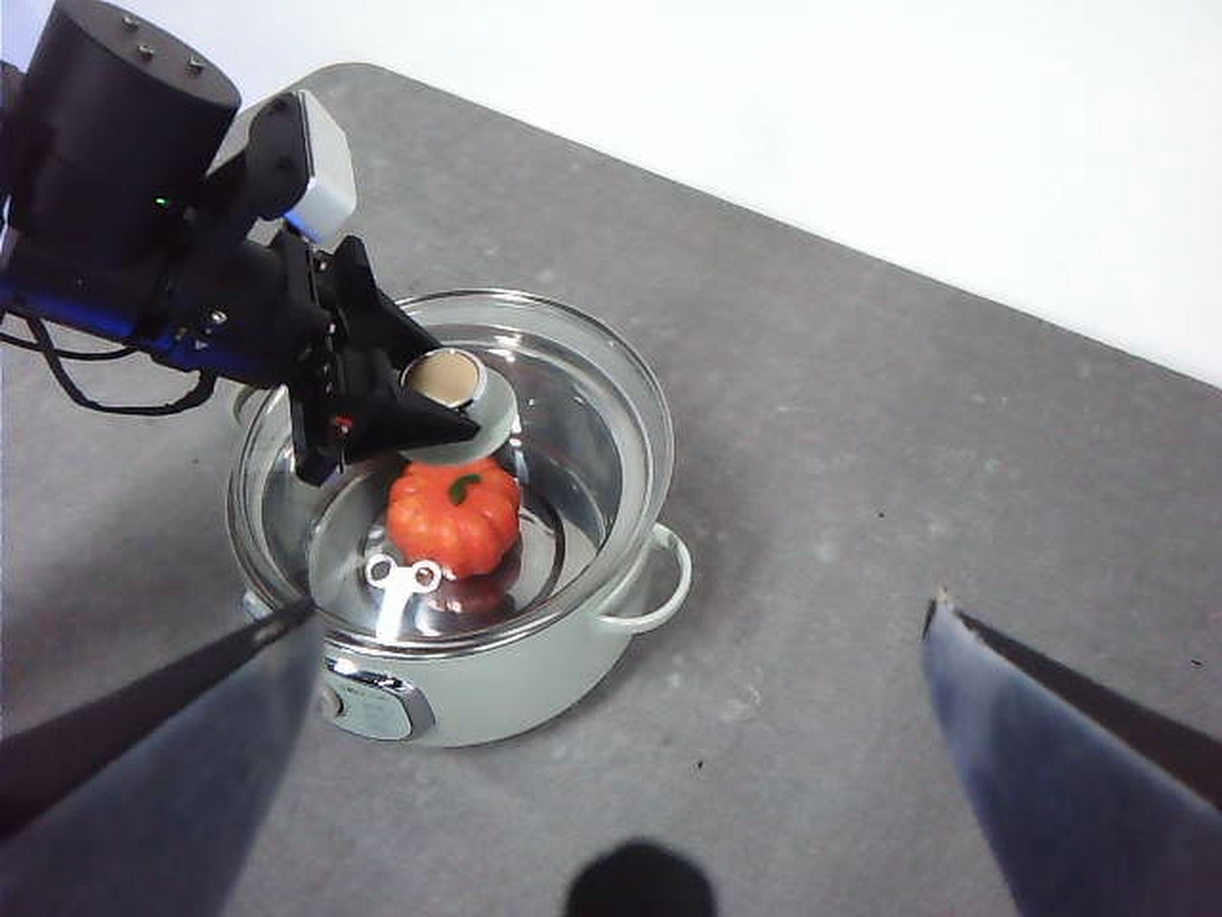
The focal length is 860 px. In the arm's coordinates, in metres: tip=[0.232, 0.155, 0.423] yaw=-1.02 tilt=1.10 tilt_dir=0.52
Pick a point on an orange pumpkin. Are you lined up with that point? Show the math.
Orange pumpkin: pixel (453, 514)
Spot straight below the gripper: below the image
Error right in the image ~ -0.077 m
Error up in the image ~ 0.239 m
Image right, in the arm's axes = (cos(yaw), sin(yaw)) = (cos(-1.02), sin(-1.02)) = (0.523, -0.852)
Image up, in the arm's axes = (-sin(yaw), cos(yaw)) = (0.852, 0.523)
Move = error right * image right + error up * image up = -0.077 * (0.523, -0.852) + 0.239 * (0.852, 0.523) = (0.163, 0.191) m
Goal = tip + move = (0.232, 0.155) + (0.163, 0.191) = (0.395, 0.346) m
Length of the move = sqrt(0.163**2 + 0.191**2) = 0.251 m
Lined up (within 0.02 m)? 0.251 >= 0.02, so no
